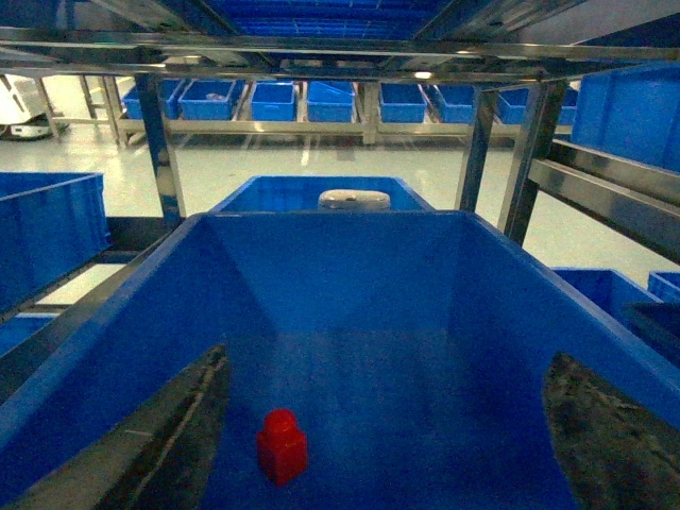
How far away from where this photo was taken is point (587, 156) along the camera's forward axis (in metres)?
0.744

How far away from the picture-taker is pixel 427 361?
1.729 feet

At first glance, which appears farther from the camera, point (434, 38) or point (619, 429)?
point (434, 38)

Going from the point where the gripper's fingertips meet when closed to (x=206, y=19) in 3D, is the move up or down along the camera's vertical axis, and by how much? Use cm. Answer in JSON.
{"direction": "up", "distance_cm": 23.0}

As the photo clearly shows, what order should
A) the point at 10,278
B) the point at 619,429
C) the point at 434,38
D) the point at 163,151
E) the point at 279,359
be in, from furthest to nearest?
the point at 163,151 > the point at 10,278 > the point at 279,359 > the point at 434,38 > the point at 619,429

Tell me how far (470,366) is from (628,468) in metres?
0.457

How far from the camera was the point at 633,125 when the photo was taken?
77.1 centimetres

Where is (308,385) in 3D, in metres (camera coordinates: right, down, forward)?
(-0.044, 0.139, 0.482)

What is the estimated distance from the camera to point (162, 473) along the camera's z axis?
0.230 ft

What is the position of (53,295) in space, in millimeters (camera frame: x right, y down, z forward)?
(-544, 60, 780)

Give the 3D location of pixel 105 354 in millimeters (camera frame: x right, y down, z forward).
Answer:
(-156, 59, 272)

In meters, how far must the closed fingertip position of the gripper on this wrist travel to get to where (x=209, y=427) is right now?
0.041

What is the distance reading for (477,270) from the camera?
49.7 cm

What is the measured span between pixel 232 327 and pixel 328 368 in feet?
0.475

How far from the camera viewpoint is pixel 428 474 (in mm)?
377

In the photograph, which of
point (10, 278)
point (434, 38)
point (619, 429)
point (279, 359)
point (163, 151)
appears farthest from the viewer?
point (163, 151)

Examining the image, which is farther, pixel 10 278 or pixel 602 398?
pixel 10 278

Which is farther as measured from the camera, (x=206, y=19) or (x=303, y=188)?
(x=303, y=188)

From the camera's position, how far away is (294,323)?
574mm

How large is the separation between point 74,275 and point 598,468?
940 millimetres

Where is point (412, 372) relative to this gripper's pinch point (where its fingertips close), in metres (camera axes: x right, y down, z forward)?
(0.069, 0.108, 0.408)

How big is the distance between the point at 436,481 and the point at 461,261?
27.1 cm

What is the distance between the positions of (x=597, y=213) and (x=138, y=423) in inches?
29.31

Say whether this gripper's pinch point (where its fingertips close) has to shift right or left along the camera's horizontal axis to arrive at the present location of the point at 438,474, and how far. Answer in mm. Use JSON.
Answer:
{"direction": "right", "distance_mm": 72}

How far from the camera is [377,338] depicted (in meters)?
0.571

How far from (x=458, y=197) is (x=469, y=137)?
0.432 feet

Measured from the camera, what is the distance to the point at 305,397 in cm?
46.3
